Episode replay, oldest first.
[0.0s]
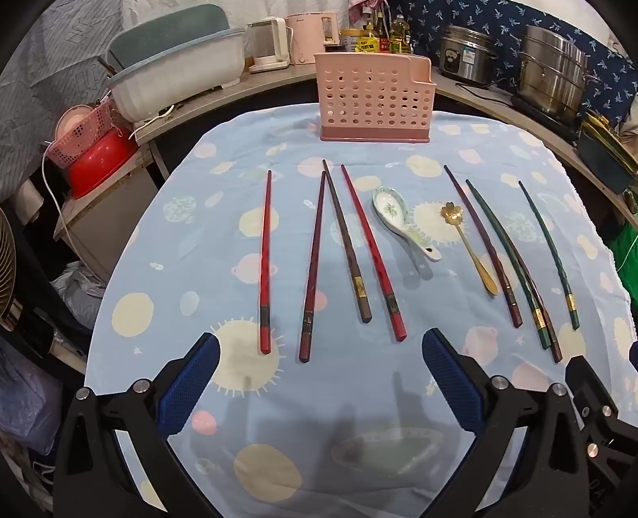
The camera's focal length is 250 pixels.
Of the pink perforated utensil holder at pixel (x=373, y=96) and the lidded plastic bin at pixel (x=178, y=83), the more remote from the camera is the lidded plastic bin.
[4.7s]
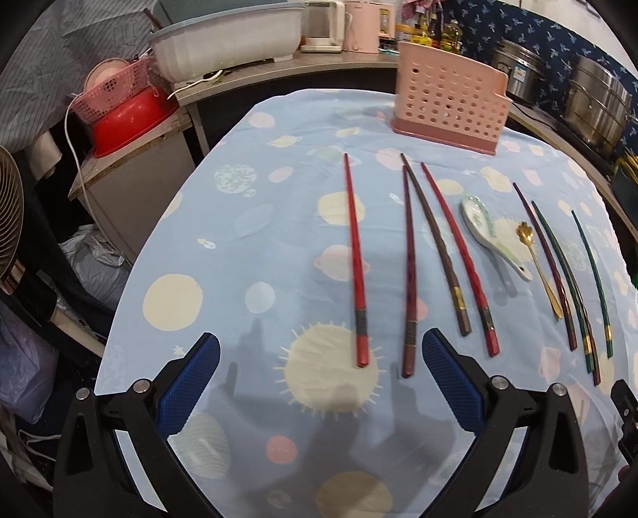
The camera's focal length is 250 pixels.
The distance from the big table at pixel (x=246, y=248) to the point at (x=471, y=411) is twenty centimetres.
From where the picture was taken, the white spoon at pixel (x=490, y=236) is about twenty-one centimetres away.
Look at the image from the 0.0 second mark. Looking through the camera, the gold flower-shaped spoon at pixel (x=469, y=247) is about twenty-two centimetres away.
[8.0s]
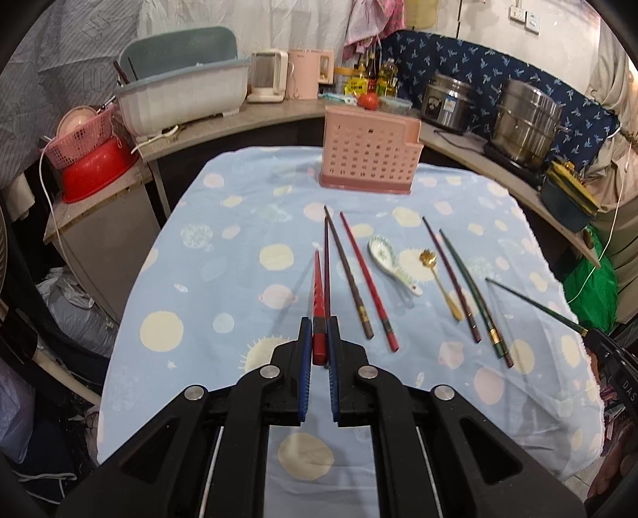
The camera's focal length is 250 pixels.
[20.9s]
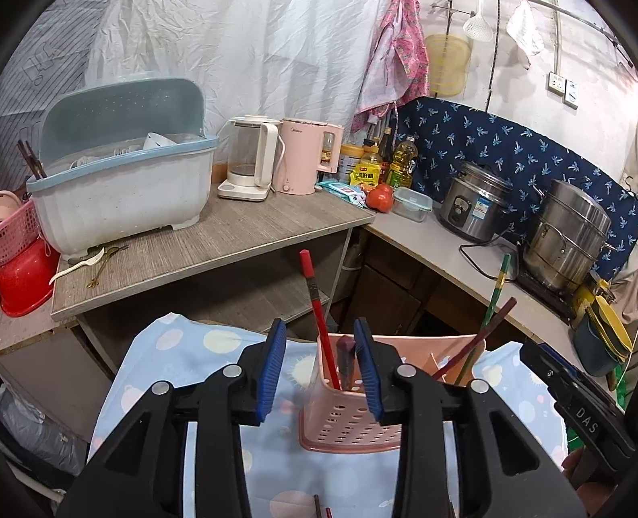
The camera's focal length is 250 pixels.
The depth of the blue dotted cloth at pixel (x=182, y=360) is twenty-seven centimetres.
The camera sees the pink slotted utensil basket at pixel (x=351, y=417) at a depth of eighteen centimetres.
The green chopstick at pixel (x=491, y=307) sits twenty-two centimetres from the camera.
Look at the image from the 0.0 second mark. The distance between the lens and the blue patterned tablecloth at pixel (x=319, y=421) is fourteen centimetres.
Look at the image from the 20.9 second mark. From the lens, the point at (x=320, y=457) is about twenty-two centimetres away.
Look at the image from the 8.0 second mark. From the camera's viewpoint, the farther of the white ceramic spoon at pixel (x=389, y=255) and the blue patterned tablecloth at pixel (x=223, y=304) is the white ceramic spoon.
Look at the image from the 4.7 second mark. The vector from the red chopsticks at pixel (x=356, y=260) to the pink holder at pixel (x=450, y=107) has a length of twenty-nine centimetres.
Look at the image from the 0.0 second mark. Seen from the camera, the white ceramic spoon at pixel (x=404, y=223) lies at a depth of twenty-five centimetres.
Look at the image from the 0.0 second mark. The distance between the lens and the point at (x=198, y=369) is nine centimetres.
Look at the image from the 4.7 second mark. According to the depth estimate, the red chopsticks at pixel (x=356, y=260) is twenty centimetres from the camera.
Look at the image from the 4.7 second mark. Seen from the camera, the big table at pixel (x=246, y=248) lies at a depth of twenty-one centimetres.
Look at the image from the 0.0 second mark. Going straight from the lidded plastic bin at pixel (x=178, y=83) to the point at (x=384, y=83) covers fifty-three centimetres.
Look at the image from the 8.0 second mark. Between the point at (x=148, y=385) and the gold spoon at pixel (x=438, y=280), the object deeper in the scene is the gold spoon at pixel (x=438, y=280).
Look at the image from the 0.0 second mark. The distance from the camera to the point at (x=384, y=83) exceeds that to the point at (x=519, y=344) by thirteen centimetres.
